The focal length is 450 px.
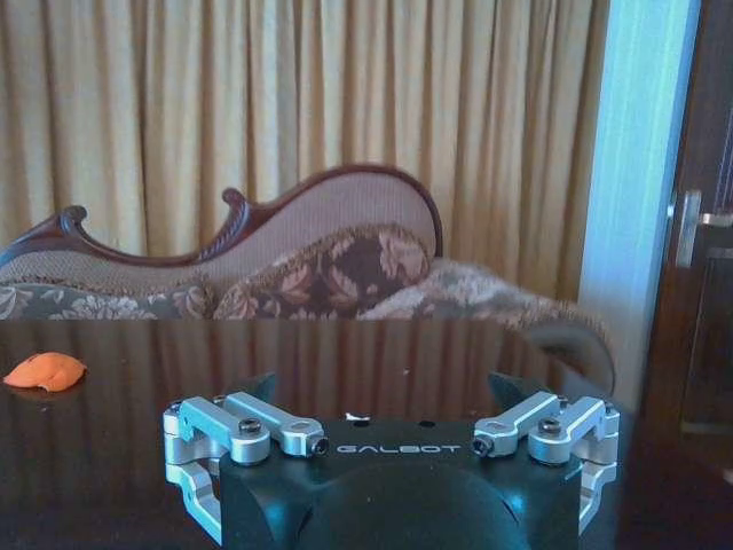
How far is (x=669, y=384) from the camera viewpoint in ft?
5.24

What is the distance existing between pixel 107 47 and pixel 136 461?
230.8 cm

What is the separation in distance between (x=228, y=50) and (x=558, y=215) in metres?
1.87

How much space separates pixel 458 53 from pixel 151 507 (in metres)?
2.40

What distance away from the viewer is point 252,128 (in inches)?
83.83

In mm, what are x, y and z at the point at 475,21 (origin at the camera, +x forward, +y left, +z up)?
(2203, -565, 1273)

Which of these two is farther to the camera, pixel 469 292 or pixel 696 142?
pixel 696 142

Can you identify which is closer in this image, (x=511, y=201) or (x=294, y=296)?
(x=294, y=296)

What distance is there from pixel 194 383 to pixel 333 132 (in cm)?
198.9

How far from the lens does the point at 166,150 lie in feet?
6.99

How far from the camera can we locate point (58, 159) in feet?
6.75

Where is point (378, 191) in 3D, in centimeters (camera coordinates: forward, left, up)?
(170.1, -6.4, 32.7)

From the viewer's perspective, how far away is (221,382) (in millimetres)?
384

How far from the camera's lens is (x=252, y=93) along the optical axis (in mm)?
2100

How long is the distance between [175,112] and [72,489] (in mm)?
2180

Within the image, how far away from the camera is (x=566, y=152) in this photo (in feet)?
7.79

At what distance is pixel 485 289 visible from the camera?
48.51 inches

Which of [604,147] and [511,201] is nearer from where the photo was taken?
[604,147]

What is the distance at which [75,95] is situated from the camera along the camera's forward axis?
2.02 meters

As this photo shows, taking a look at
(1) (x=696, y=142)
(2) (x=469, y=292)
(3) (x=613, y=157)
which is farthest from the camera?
(3) (x=613, y=157)

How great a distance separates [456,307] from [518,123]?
4.942 ft

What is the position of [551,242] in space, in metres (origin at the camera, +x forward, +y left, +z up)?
(2.465, -1.046, 0.198)

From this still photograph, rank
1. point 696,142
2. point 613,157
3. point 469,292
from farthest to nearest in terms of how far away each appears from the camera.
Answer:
point 613,157, point 696,142, point 469,292
